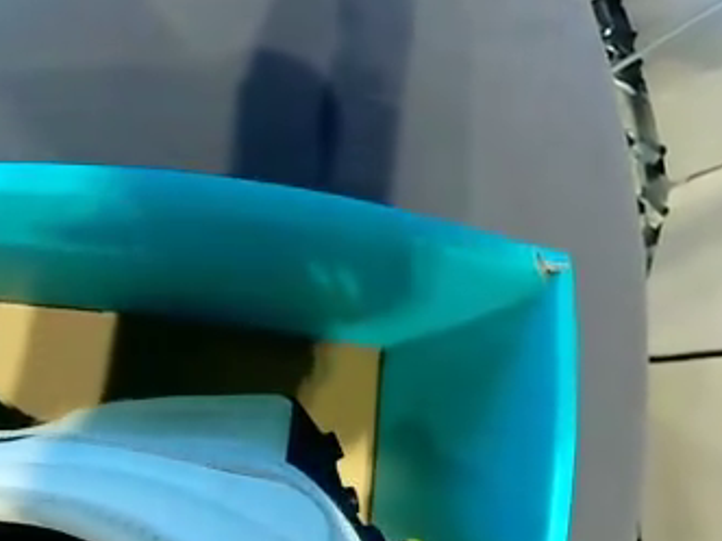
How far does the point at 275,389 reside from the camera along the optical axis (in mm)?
219

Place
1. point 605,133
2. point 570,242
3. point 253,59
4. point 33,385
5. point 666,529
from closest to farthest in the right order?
point 33,385 < point 253,59 < point 570,242 < point 605,133 < point 666,529

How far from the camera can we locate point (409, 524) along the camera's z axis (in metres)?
0.174

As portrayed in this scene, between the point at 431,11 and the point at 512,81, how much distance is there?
0.287ft

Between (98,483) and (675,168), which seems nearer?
(98,483)

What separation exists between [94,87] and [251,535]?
0.277 metres

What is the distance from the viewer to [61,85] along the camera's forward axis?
0.230m

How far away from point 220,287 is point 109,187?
0.236 ft

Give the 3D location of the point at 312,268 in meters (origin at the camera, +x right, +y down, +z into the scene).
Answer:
(-0.014, -0.001, 0.132)

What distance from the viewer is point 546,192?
321 mm

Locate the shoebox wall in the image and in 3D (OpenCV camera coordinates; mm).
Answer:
(486, 403), at (41, 42, 141)

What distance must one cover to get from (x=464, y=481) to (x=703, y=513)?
1.221m

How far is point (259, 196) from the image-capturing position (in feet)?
0.326

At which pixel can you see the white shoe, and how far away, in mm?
(201, 531), 66 mm

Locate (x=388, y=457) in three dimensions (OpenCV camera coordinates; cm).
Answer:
(1.3, 9.0, 21.0)

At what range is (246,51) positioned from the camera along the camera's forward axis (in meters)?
0.274

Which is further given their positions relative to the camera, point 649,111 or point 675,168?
point 649,111

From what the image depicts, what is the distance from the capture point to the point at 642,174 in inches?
62.42

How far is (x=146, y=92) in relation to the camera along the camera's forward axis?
246mm
